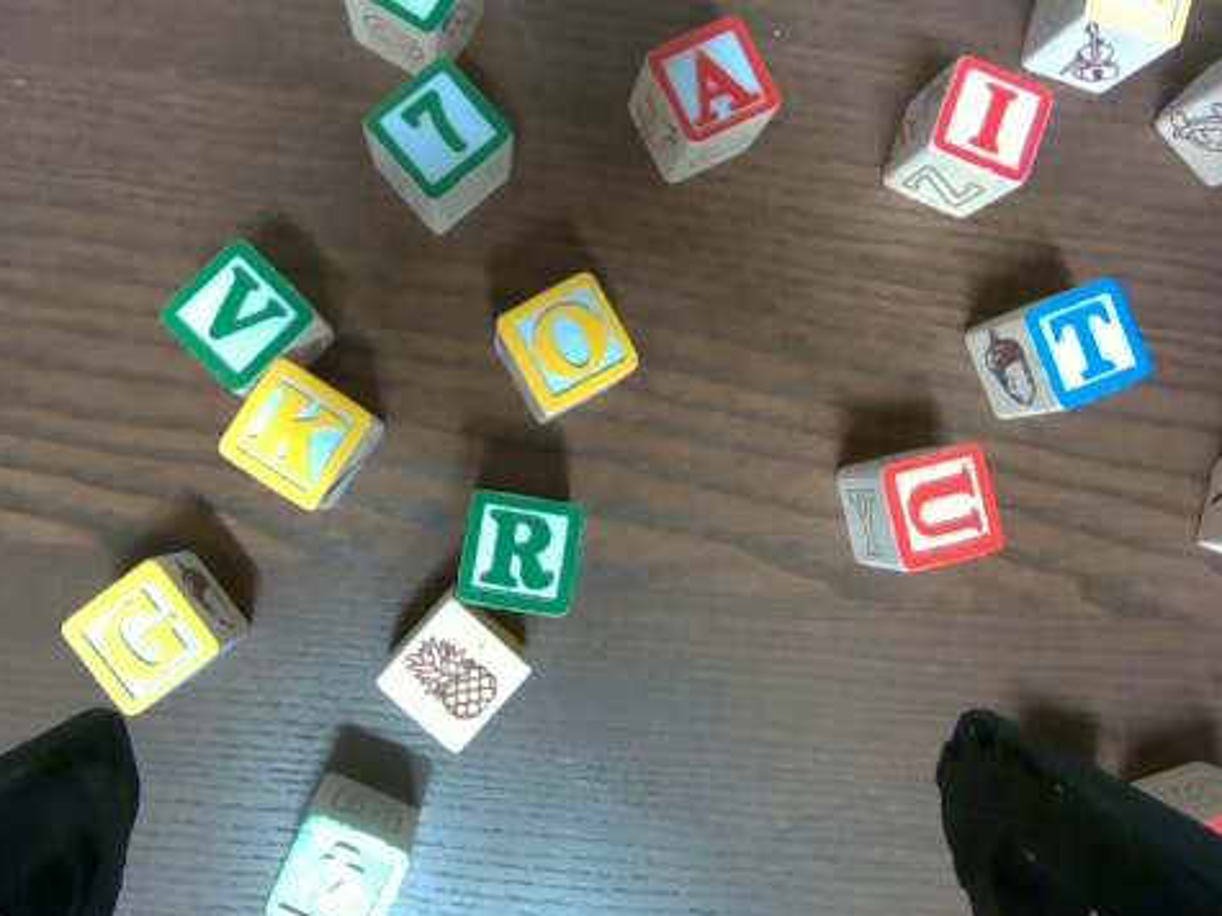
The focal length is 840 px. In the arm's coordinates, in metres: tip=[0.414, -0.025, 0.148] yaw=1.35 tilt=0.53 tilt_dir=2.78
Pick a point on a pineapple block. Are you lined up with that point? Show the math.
Pineapple block: pixel (459, 667)
Going straight down, the gripper lands at: (489, 624)
Error right in the image ≈ -0.008 m
Error up in the image ≈ -0.011 m
Image right, in the arm's axes = (cos(yaw), sin(yaw)) = (cos(1.35), sin(1.35)) = (0.219, 0.976)
Image up, in the arm's axes = (-sin(yaw), cos(yaw)) = (-0.976, 0.219)
Move = error right * image right + error up * image up = -0.008 * (0.219, 0.976) + (-0.011) * (-0.976, 0.219) = (0.009, -0.010) m
Goal = tip + move = (0.414, -0.025) + (0.009, -0.010) = (0.423, -0.035) m
Distance to move = sqrt(0.009^2 + (-0.010)^2) = 0.013 m
Lined up (within 0.02 m)? 0.013 < 0.02, so yes
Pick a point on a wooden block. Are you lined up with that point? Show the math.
Wooden block: pixel (150, 631)
Going straight down, the gripper lands at: (489, 624)
Error right in the image ≈ -0.087 m
Error up in the image ≈ -0.001 m
Image right, in the arm's axes = (cos(yaw), sin(yaw)) = (cos(1.35), sin(1.35)) = (0.219, 0.976)
Image up, in the arm's axes = (-sin(yaw), cos(yaw)) = (-0.976, 0.219)
Move = error right * image right + error up * image up = -0.087 * (0.219, 0.976) + (-0.001) * (-0.976, 0.219) = (-0.018, -0.085) m
Goal = tip + move = (0.414, -0.025) + (-0.018, -0.085) = (0.396, -0.110) m
Distance to move = sqrt((-0.018)^2 + (-0.085)^2) = 0.087 m
Lined up (within 0.02 m)? 0.087 >= 0.02, so no
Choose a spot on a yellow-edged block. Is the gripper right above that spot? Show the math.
Yellow-edged block: pixel (299, 438)
Going straight down, the gripper lands at: (489, 624)
Error right in the image ≈ -0.050 m
Error up in the image ≈ 0.048 m
Image right, in the arm's axes = (cos(yaw), sin(yaw)) = (cos(1.35), sin(1.35)) = (0.219, 0.976)
Image up, in the arm's axes = (-sin(yaw), cos(yaw)) = (-0.976, 0.219)
Move = error right * image right + error up * image up = -0.050 * (0.219, 0.976) + 0.048 * (-0.976, 0.219) = (-0.058, -0.038) m
Goal = tip + move = (0.414, -0.025) + (-0.058, -0.038) = (0.356, -0.063) m
Distance to move = sqrt((-0.058)^2 + (-0.038)^2) = 0.069 m
Lined up (within 0.02 m)? 0.069 >= 0.02, so no
